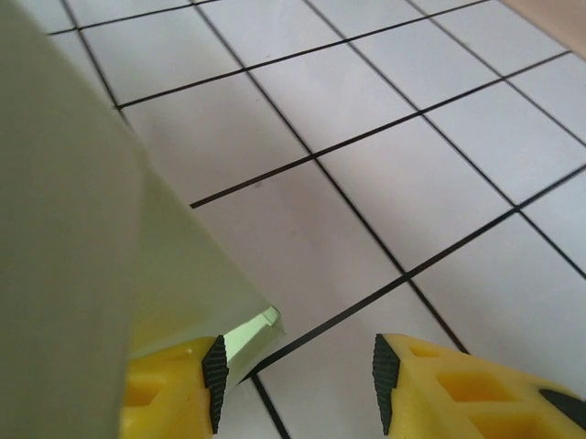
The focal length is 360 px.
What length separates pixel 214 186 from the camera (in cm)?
22.6

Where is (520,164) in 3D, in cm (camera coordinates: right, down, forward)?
(16.6, -4.3, 26.2)

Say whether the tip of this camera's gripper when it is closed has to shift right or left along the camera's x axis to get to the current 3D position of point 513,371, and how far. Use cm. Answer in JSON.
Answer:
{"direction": "right", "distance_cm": 4.1}

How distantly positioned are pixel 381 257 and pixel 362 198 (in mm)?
42

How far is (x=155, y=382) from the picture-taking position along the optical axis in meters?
0.07

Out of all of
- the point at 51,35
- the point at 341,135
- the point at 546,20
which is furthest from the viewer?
the point at 546,20

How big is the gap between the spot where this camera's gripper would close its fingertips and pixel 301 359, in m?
0.09

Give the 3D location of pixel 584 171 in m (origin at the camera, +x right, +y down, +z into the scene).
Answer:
(0.215, -0.038, 0.264)

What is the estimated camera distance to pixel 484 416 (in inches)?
2.23

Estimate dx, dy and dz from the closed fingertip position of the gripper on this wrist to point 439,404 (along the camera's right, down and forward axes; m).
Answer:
(0.022, -0.004, -0.034)

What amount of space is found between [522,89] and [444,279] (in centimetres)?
20.9

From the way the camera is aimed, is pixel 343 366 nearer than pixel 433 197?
Yes

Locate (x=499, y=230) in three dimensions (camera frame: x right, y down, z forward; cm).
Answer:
(13.2, 0.5, 22.9)

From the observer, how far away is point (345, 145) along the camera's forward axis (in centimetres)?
25.4

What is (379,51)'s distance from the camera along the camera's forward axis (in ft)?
1.03

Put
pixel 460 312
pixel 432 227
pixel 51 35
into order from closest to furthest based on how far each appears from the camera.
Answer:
pixel 460 312, pixel 432 227, pixel 51 35

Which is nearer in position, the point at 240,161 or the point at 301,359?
the point at 301,359

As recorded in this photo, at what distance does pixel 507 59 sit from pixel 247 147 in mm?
261

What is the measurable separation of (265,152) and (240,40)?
0.12m

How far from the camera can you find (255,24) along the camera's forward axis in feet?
1.04

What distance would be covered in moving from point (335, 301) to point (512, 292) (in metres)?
0.10

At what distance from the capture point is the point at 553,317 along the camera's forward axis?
203 millimetres

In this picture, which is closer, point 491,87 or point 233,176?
point 233,176

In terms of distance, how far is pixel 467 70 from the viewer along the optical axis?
313 millimetres

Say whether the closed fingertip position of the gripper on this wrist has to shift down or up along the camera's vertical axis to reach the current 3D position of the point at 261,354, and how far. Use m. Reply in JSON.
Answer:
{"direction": "down", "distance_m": 0.030}

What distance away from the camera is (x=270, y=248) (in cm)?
20.8

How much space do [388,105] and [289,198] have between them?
0.12 metres
